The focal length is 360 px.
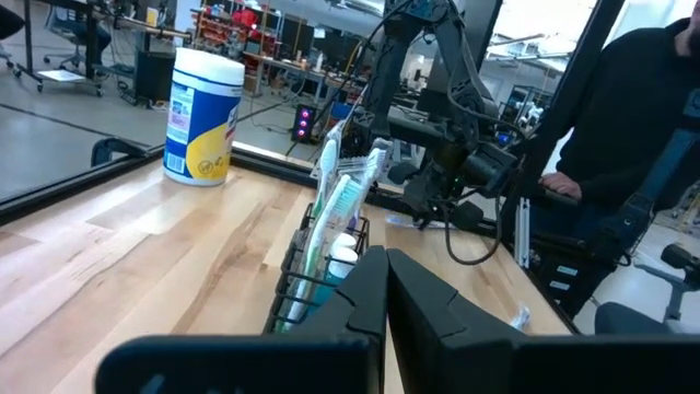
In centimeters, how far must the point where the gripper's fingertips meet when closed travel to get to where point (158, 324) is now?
32.9

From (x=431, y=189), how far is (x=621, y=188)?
2.326ft

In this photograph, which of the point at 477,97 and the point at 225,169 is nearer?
the point at 477,97

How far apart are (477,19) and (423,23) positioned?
61.3cm

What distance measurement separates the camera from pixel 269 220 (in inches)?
24.26

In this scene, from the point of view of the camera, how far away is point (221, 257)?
1.561ft

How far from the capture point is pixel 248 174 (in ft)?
2.58

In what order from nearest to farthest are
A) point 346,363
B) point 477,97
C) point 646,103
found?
point 346,363, point 477,97, point 646,103

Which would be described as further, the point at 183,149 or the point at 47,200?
the point at 183,149

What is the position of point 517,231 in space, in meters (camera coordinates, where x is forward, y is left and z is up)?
(0.804, -0.376, -0.068)

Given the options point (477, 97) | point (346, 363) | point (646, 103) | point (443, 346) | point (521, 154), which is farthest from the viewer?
point (646, 103)

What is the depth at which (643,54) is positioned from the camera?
3.153 feet

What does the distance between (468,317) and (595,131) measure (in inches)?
47.78

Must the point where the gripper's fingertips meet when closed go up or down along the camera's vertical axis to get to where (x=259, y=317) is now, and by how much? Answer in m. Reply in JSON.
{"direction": "down", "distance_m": 0.111}

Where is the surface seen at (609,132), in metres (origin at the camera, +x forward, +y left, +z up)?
(1.010, -0.738, 0.197)

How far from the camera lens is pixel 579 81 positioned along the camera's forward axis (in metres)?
0.72

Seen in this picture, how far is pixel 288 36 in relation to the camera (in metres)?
4.67

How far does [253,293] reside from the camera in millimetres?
430

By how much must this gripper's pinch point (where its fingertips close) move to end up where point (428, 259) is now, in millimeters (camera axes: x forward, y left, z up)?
(549, -130, -89)

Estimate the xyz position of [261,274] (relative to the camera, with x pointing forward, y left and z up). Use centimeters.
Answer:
(46.9, 12.0, -9.6)

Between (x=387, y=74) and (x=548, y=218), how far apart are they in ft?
2.42

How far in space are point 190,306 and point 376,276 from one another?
360mm

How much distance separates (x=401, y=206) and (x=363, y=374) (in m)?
0.82

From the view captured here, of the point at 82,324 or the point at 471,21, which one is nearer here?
the point at 82,324

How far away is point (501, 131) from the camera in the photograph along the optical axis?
1.962 feet

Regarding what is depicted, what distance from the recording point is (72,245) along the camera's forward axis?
16.21 inches

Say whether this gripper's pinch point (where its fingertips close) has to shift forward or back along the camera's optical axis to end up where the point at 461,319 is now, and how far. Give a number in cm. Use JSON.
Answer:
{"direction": "back", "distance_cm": 4.6}
